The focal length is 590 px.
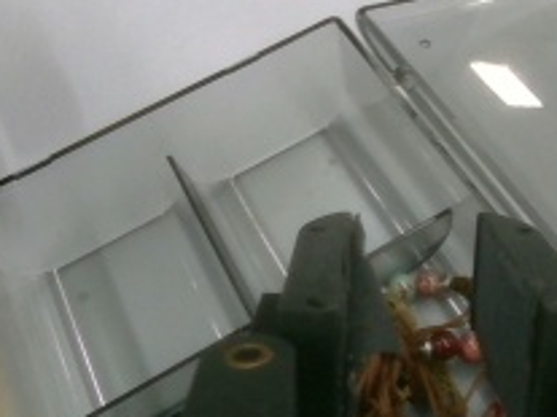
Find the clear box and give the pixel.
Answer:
(63, 262)

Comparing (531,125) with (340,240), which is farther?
(531,125)

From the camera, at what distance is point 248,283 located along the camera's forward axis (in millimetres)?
183

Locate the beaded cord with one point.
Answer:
[423,388]

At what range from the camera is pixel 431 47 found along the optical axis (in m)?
0.212

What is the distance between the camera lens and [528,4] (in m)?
0.212

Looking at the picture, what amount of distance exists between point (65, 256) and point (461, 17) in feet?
0.534

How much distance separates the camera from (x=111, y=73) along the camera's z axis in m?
0.237

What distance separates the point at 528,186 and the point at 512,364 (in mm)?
118

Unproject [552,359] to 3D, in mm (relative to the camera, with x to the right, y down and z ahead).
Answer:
(33, 18, 67)

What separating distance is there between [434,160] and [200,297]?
0.082m

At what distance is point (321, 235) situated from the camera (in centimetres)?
9.3

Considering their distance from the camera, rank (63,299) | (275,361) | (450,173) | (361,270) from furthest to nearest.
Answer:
(63,299), (450,173), (361,270), (275,361)

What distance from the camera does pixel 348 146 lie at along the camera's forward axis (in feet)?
0.641

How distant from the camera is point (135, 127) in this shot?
16.4 centimetres

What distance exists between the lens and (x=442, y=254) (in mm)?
166

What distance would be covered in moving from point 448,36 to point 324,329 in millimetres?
172

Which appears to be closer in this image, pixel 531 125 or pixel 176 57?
pixel 531 125

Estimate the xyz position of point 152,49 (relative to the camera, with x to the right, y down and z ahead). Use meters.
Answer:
(-0.048, -0.062, 0.239)
